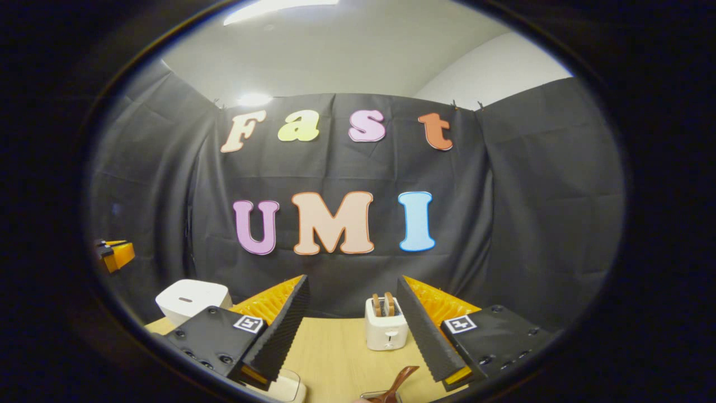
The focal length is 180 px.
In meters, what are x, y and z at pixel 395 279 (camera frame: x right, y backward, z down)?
(0.172, -0.755, 0.382)

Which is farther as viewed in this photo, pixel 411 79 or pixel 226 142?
pixel 411 79

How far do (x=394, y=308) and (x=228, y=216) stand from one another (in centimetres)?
89.6

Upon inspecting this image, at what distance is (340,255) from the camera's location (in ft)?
2.548

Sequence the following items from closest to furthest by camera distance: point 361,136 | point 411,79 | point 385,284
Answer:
point 385,284 → point 361,136 → point 411,79

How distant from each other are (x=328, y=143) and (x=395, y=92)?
2345mm

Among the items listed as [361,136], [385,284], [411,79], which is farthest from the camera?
[411,79]

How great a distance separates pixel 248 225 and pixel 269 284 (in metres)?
0.350

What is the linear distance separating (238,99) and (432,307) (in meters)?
3.462

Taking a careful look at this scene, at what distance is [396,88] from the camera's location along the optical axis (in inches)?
86.22

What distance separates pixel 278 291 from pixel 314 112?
1040 millimetres

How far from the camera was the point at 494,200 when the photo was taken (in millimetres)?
773

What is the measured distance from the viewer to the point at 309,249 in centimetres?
77.0

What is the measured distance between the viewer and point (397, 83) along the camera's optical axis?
6.698 feet

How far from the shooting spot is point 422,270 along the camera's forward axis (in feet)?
2.461

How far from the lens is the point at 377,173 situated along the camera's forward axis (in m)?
0.839

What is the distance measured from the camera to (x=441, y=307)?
9.2 centimetres

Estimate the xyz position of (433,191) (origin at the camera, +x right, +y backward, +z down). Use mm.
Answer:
(369, -830, -81)

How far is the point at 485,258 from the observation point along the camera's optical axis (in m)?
0.742

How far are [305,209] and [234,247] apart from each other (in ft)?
1.534

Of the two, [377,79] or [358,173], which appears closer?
[358,173]

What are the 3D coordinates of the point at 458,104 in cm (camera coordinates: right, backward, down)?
(105.6, -137.4, -121.2)
